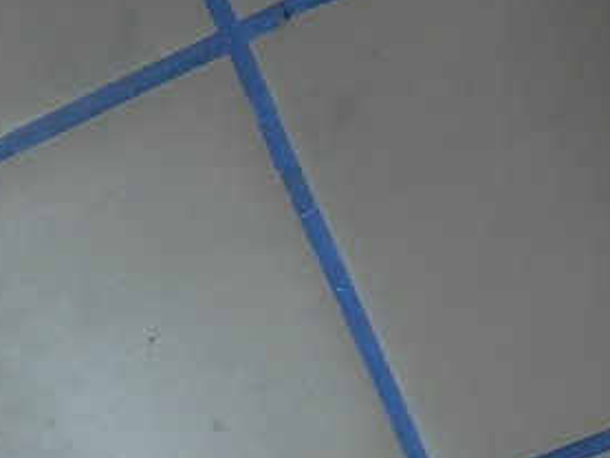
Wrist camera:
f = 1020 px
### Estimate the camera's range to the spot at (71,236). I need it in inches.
18.8 inches

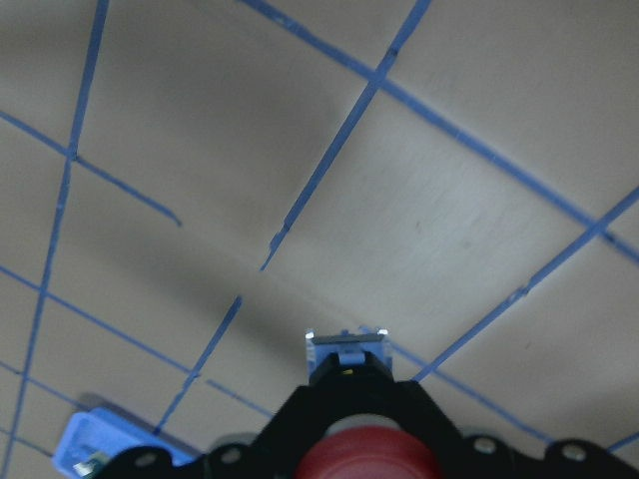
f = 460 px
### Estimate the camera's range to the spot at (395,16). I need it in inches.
14.1 inches

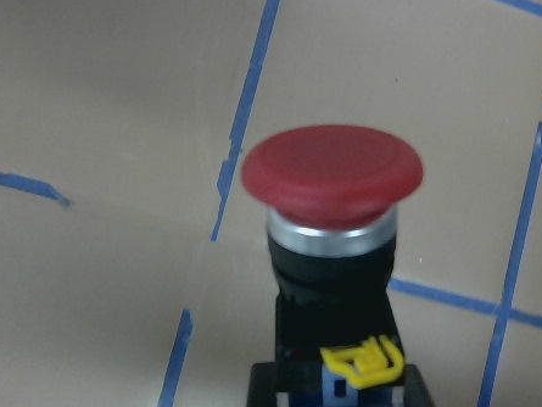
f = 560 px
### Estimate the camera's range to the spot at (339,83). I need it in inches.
16.9 inches

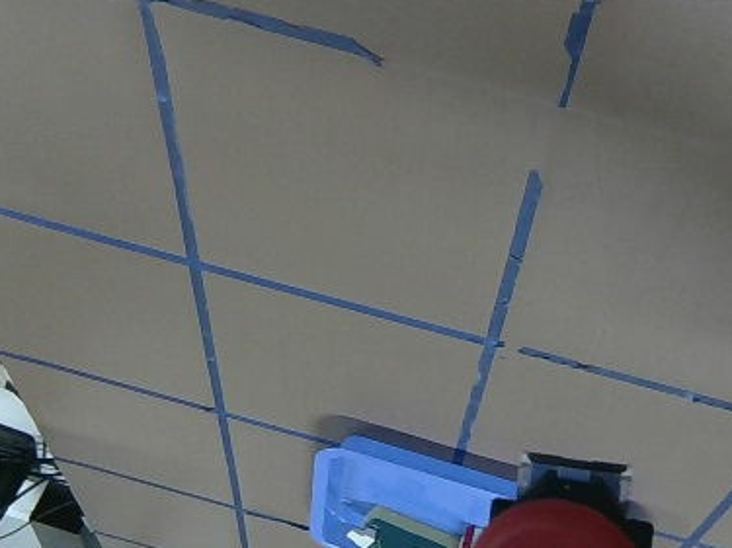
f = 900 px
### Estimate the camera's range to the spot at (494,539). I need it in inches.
7.8 inches

